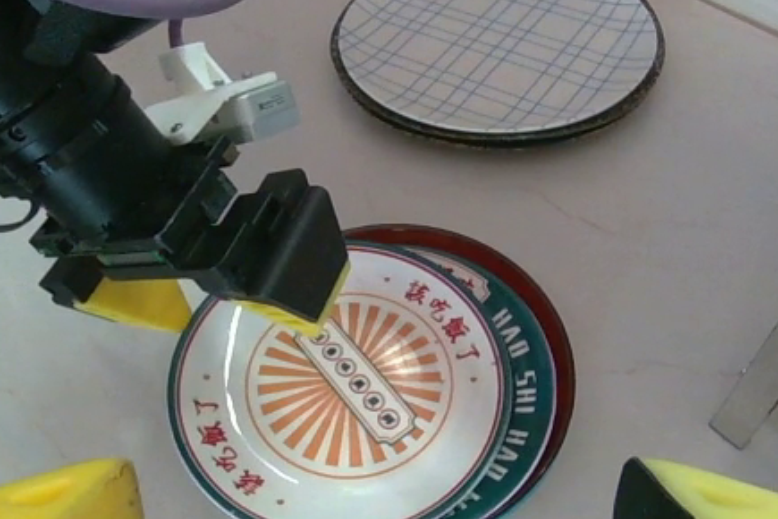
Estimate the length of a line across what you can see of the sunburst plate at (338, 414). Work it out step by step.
Real size ≈ 17.7 cm
Edge pixels: (187, 465), (498, 343)
Size in pixels = √((498 - 187)² + (465 - 343)²) = 334 px
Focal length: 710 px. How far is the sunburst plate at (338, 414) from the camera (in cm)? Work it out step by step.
Distance = focal length · real size / size in pixels = 710 · 17.7 / 334 = 37.6 cm
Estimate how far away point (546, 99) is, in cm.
52.2
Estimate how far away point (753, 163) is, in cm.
51.3
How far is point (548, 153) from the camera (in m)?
0.536
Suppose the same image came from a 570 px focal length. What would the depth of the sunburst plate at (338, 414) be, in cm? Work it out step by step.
Distance = focal length · real size / size in pixels = 570 · 17.7 / 334 = 30.2 cm
